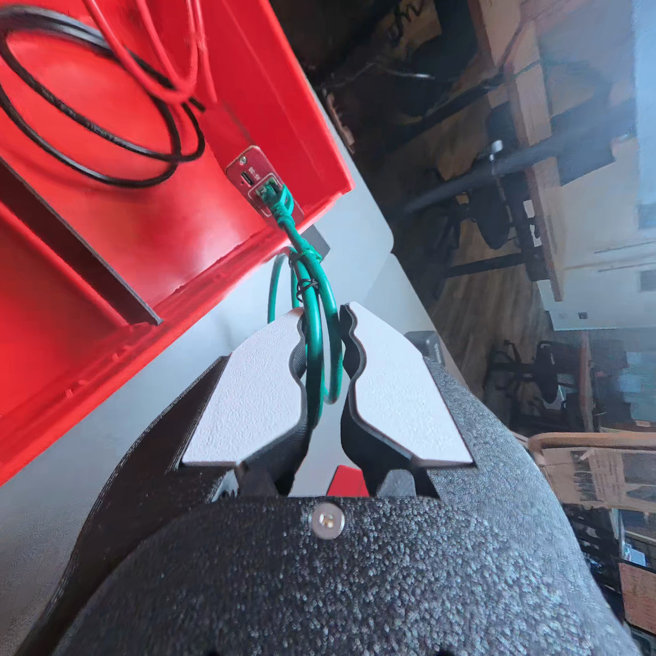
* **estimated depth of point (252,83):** 0.22 m.
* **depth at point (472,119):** 2.83 m.
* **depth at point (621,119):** 0.29 m.
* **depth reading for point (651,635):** 1.17 m.
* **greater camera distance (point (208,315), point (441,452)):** Point (208,315).
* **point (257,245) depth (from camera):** 0.23 m.
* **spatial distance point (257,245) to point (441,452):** 0.21 m.
